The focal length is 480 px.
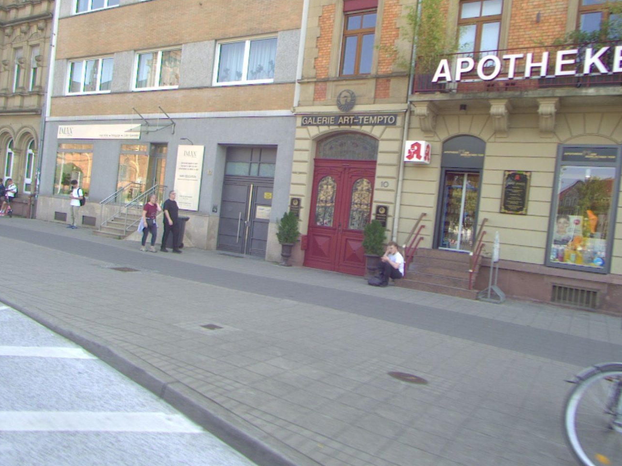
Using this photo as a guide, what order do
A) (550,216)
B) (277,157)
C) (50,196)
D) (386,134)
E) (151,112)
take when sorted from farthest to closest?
(50,196) > (151,112) > (277,157) > (386,134) > (550,216)

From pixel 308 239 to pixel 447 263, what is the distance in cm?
447

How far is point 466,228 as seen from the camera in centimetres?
1490

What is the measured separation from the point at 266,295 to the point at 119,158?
12.9 metres

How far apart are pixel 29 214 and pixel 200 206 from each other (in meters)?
10.1

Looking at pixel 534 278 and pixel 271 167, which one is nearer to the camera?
pixel 534 278

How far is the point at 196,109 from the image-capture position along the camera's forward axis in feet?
54.9

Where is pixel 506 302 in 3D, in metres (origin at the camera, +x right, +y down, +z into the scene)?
(4.52, 1.54, 11.06)

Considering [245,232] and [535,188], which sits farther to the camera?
[245,232]

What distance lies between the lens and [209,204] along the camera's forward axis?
53.6 feet

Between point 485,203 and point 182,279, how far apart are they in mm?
7417

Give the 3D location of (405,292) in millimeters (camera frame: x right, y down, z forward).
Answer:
(2127, 1289, 10710)

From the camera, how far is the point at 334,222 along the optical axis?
14034 mm

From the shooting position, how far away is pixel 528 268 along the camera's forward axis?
11.2 metres

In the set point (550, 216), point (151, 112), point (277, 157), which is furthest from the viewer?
point (151, 112)

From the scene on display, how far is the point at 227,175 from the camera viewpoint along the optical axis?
16603mm

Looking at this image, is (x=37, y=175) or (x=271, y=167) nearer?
(x=271, y=167)

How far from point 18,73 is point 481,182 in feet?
75.8

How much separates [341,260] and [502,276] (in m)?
4.45

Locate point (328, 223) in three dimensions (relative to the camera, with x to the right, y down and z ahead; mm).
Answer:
(524, -277, 14218)

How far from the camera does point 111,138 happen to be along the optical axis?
18952 millimetres

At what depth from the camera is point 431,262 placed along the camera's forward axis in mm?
11799

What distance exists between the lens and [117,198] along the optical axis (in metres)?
17.0
